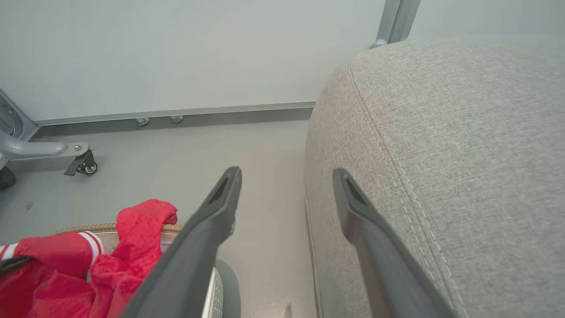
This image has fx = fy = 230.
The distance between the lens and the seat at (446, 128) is 16.6 centimetres.
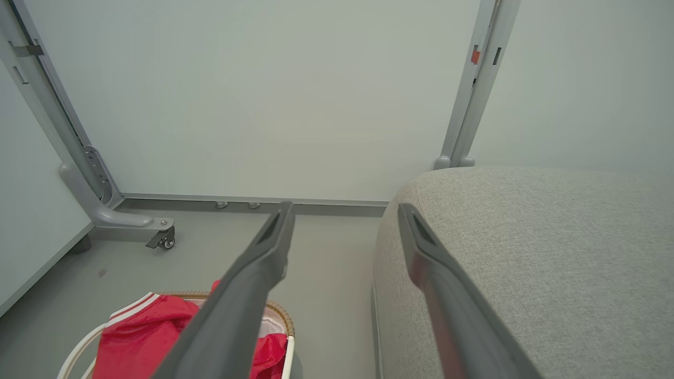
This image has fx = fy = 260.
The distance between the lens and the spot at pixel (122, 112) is 63.9 centimetres.
